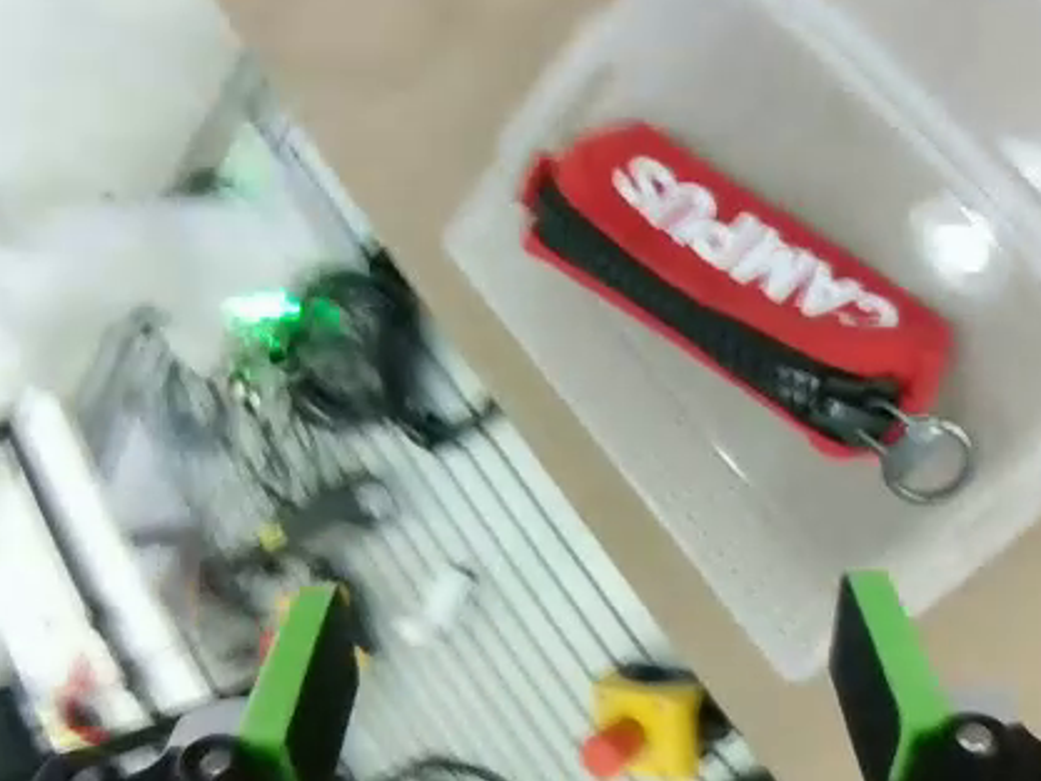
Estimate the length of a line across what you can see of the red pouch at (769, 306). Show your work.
True size ≈ 21.2 cm
Edges: (545, 155), (924, 411)
Size in the image = sqrt((924 - 545)^2 + (411 - 155)^2) = 457 px
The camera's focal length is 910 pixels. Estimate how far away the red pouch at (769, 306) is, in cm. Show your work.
Distance = focal length * true size / size in the image = 910 * 21.2 / 457 = 42.2 cm
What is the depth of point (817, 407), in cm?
36.1
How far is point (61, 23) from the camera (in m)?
1.527
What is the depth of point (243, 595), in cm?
94.6
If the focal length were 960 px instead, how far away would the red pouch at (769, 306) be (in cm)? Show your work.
Distance = focal length * true size / size in the image = 960 * 21.2 / 457 = 44.5 cm
